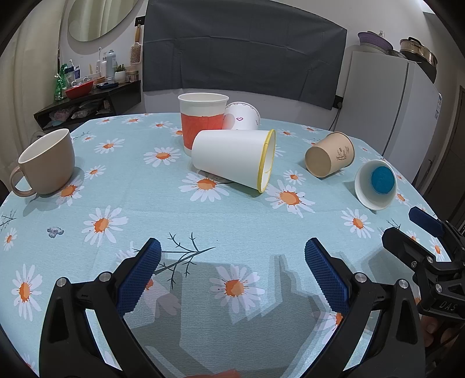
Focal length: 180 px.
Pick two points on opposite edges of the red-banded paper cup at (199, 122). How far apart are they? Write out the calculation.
Real size: about 5.9 cm
Endpoints: (181, 125), (223, 120)
Size in the image = sqrt((223 - 181)^2 + (125 - 120)^2) = 42 px
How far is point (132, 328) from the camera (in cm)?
8.2
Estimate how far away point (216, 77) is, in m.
0.83
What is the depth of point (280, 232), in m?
0.17
